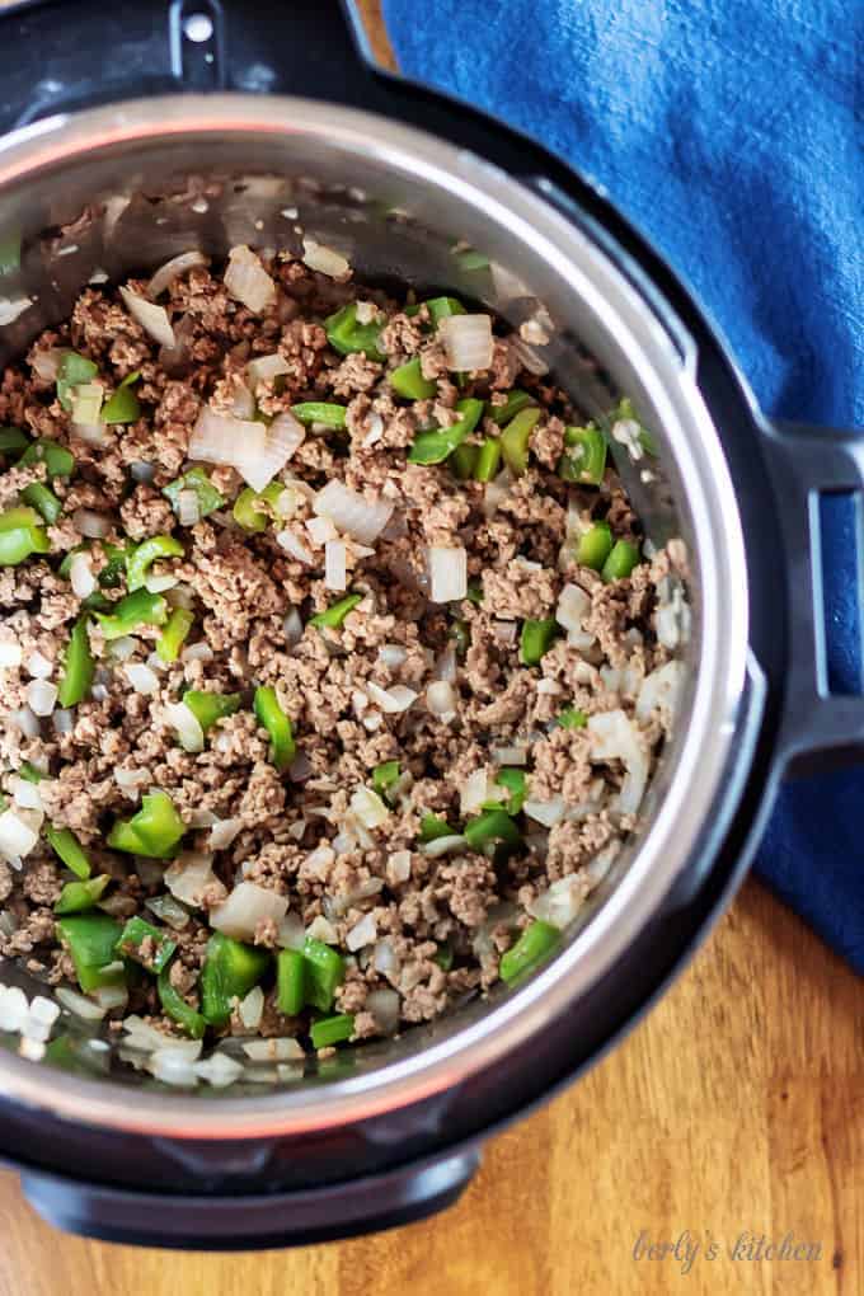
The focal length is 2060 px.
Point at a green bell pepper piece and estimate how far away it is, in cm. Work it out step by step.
Location: (76, 666)
Edges: (71, 705), (84, 613)
Size in the image = sqrt((84 - 71)^2 + (705 - 613)^2) = 93 px
Physical size ≈ 2.6 cm
Distance from the camera = focal length * physical size / size in the image = 2060 * 2.6 / 93 = 57.6 cm
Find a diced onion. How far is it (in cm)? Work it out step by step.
Location: (620, 750)
Edges: (606, 712), (638, 808)
Size in the image = sqrt((638 - 606)^2 + (808 - 712)^2) = 101 px
Physical size ≈ 2.6 cm
Distance from the camera = focal length * physical size / size in the image = 2060 * 2.6 / 101 = 53.0 cm
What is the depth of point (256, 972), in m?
0.56
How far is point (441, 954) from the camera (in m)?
0.55
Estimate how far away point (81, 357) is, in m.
0.56
